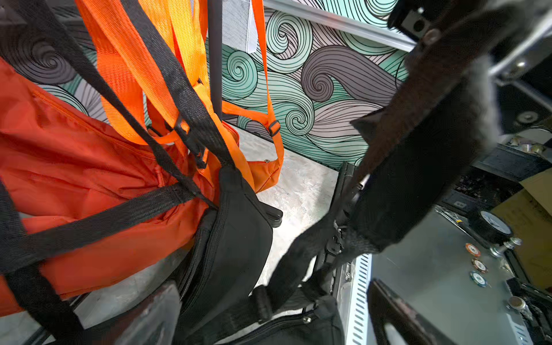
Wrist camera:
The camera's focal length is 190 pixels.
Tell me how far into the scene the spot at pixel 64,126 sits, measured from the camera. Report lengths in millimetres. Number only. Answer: 224
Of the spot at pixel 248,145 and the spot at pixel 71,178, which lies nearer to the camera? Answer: spot at pixel 71,178
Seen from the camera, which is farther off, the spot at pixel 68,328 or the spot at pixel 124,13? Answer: spot at pixel 68,328
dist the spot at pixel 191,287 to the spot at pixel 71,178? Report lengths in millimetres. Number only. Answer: 197
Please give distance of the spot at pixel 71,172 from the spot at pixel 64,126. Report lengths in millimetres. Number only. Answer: 52
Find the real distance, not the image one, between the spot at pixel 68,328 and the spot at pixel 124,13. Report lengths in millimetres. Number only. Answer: 331
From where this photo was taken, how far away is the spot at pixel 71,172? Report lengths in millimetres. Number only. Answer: 238
